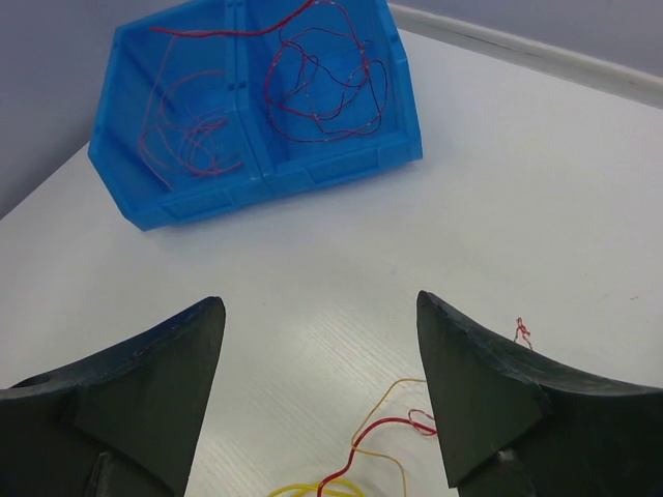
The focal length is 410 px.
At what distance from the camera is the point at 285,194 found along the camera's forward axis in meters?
0.41

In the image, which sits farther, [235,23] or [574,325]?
[235,23]

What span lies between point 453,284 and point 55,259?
0.45m

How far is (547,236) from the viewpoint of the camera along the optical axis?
0.35m

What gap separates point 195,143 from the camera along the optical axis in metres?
0.51

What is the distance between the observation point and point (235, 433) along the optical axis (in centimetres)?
33.7

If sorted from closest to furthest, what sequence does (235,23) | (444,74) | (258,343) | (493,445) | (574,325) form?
(493,445)
(574,325)
(258,343)
(235,23)
(444,74)

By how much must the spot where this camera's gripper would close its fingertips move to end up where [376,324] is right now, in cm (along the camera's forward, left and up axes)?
(20.4, -4.2, -4.4)

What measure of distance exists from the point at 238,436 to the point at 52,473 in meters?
0.30

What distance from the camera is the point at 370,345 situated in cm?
34.6

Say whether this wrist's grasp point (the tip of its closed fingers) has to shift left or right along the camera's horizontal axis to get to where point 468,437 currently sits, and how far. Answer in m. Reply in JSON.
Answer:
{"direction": "right", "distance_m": 0.036}

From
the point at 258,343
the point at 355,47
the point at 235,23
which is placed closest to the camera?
the point at 258,343

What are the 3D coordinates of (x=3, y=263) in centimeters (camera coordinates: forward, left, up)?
(50.1, 40.9, -1.5)

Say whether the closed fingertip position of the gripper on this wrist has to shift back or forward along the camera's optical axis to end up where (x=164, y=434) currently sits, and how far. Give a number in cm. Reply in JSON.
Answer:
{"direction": "back", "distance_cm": 5.3}

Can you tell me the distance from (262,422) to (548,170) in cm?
34.3

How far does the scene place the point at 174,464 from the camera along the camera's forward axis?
4.03 inches

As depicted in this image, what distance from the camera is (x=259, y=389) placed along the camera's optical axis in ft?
1.15

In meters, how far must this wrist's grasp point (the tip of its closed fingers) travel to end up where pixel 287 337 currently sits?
0.23

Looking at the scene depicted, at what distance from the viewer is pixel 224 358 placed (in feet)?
1.22

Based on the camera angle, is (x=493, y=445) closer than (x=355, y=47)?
Yes

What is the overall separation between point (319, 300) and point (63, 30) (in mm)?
479

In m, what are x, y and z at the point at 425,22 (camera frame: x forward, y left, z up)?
(0.533, -0.120, 0.301)

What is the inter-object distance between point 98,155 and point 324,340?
27.1cm

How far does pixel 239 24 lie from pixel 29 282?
380mm

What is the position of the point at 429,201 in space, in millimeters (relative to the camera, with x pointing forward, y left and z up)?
(398, -93, 49)

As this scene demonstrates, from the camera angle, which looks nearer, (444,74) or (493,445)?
(493,445)

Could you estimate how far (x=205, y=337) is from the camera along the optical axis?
127 mm
